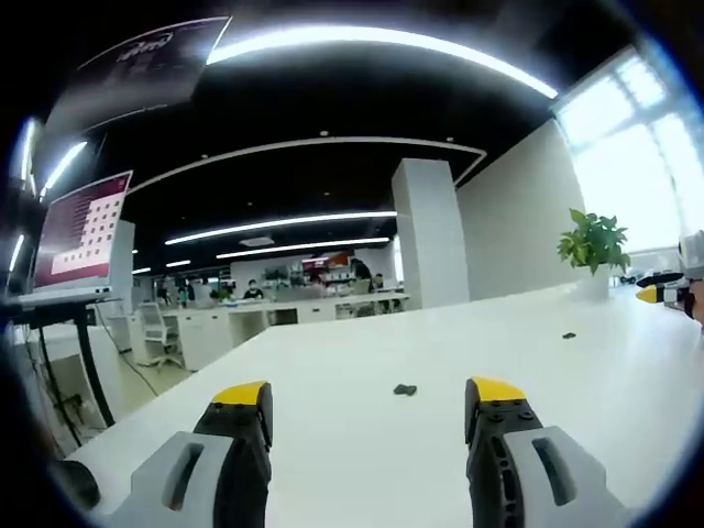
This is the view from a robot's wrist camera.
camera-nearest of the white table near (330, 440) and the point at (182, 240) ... the white table near (330, 440)
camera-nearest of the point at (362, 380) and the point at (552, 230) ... the point at (362, 380)
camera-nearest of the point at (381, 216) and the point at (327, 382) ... the point at (327, 382)
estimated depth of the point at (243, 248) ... 4.4 m
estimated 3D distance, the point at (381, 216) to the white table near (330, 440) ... 4.5 m
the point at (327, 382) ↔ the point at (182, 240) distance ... 5.1 m
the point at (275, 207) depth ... 3.9 m
